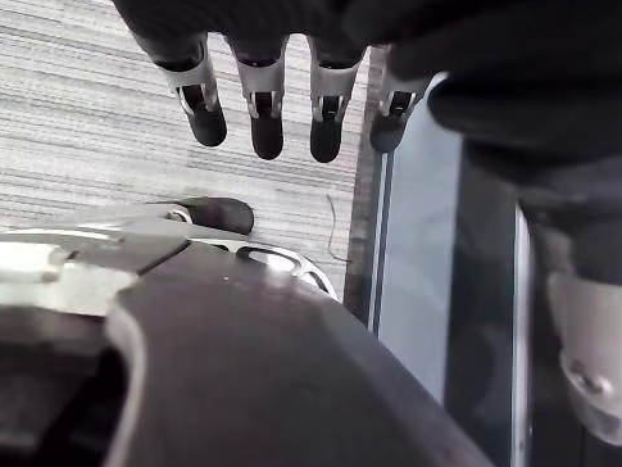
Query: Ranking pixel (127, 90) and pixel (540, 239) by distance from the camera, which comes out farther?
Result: pixel (127, 90)
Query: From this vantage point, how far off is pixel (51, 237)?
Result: 13.2 cm
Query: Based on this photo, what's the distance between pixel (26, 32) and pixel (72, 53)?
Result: 5.9 cm
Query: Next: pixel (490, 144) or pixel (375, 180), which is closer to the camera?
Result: pixel (490, 144)
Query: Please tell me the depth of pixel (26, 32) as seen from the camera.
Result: 51.1 cm
